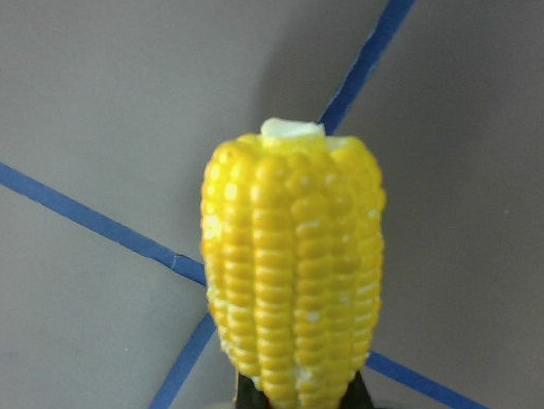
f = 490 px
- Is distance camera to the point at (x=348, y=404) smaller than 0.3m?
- Yes
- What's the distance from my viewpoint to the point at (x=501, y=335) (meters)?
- ~0.265m
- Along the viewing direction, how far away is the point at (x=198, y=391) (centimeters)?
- ~27.0cm
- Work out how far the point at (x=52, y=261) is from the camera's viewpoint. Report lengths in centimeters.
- ~24.7cm
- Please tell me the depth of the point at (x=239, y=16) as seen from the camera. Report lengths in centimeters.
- ~22.0cm
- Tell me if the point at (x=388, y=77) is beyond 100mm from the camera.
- Yes
